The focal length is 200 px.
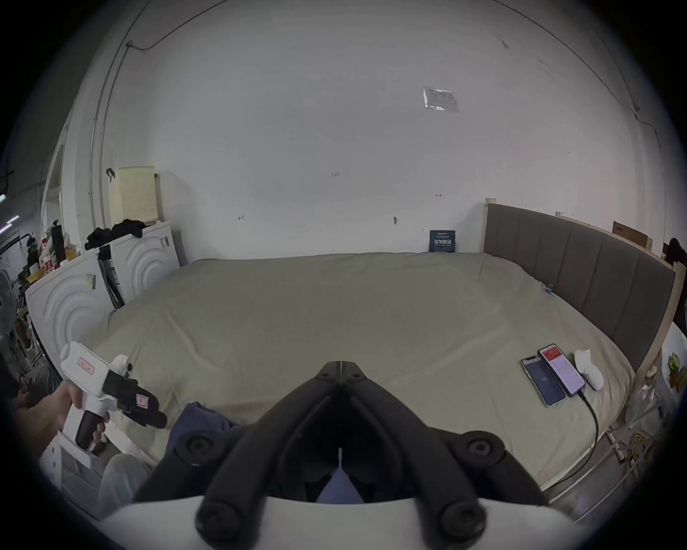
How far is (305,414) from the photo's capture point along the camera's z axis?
64 millimetres

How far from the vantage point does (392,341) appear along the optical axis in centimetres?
46.3

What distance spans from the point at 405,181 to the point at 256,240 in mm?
1015

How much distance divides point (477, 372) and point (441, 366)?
0.282 ft

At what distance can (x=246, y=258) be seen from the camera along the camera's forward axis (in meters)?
1.33

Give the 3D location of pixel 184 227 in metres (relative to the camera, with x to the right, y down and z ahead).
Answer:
(-1.266, -0.383, 1.268)

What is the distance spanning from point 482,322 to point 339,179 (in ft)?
3.34

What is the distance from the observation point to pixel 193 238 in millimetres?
1298

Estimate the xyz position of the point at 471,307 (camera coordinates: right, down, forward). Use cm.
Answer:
(40.0, 10.0, 54.9)

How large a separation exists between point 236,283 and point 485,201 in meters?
1.51

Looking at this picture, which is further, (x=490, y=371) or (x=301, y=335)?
(x=301, y=335)

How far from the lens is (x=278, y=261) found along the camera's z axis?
111.0 centimetres

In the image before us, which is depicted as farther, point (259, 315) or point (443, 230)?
point (443, 230)

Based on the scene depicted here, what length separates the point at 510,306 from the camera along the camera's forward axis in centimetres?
51.0

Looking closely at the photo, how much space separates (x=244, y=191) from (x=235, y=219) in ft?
0.67

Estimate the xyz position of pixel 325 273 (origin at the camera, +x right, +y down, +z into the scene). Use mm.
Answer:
(-79, -9, 895)

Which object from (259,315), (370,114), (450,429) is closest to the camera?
(450,429)

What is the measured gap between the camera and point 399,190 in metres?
1.10

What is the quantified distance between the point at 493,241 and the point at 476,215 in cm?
23.2

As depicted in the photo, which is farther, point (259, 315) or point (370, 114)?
point (370, 114)

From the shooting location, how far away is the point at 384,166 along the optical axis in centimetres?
105.6

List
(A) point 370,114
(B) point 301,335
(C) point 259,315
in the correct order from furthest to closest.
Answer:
(A) point 370,114 > (C) point 259,315 > (B) point 301,335

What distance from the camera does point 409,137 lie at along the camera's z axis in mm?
976
